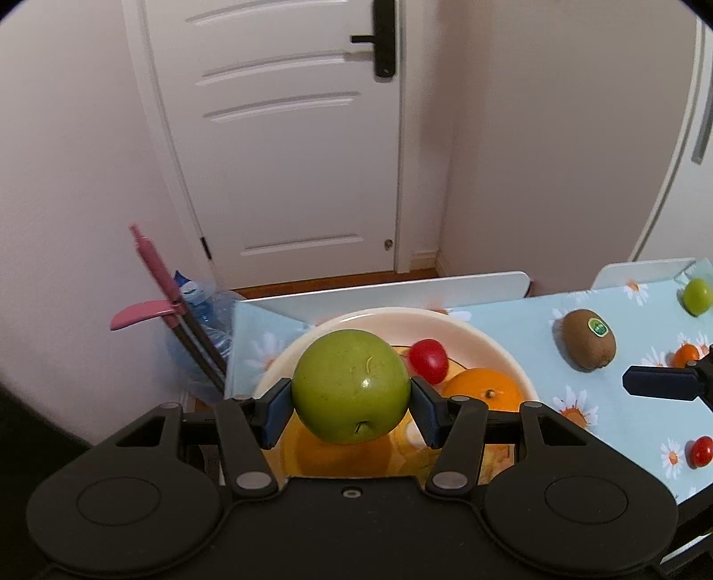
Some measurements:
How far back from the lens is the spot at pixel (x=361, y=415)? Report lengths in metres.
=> 0.12 metres
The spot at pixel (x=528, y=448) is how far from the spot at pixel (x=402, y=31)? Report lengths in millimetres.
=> 1097 millimetres
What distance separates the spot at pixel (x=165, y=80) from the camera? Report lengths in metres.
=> 0.73 metres
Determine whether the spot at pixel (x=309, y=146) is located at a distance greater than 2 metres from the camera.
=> No
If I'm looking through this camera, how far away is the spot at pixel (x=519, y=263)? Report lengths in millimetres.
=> 786 millimetres
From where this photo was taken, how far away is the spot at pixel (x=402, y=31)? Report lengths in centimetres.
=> 73 centimetres
